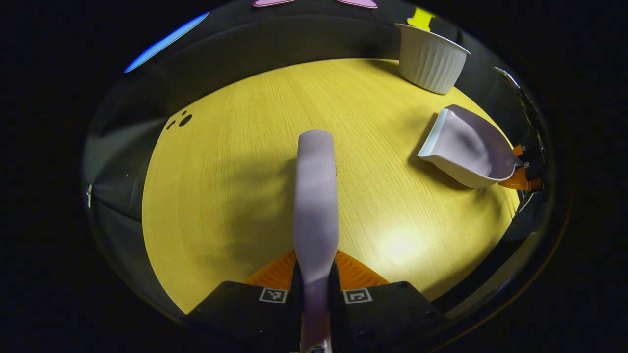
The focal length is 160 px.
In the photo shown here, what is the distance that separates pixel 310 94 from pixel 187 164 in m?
0.269

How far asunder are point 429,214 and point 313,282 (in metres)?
0.157

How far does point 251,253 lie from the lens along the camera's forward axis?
0.502 ft

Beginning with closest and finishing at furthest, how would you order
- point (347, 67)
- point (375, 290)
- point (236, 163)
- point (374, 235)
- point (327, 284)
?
point (375, 290) < point (327, 284) < point (374, 235) < point (236, 163) < point (347, 67)

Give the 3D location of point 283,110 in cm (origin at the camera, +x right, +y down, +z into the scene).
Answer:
(-5.1, -13.2, 24.1)

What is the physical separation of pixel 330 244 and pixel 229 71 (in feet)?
1.585

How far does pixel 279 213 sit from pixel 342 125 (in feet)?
0.525

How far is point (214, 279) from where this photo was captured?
13.7 cm

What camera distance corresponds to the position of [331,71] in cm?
28.6

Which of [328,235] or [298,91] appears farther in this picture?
[298,91]

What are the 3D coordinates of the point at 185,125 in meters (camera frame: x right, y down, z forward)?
(-0.312, -0.148, 0.265)

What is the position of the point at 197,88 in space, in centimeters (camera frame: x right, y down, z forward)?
(-32.7, -29.0, 27.6)

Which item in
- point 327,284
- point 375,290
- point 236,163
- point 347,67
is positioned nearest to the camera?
point 375,290

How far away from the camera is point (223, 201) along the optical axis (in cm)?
18.5

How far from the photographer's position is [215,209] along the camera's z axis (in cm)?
18.1

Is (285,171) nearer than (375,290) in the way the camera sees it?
No

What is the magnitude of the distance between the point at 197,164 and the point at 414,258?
34.9 centimetres

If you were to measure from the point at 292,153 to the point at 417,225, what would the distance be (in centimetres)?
18.9

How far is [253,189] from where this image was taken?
0.188 meters

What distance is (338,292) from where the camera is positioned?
0.071 m

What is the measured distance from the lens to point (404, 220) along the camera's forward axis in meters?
0.153

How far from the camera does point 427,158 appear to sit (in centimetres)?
16.2

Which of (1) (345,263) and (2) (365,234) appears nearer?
(1) (345,263)
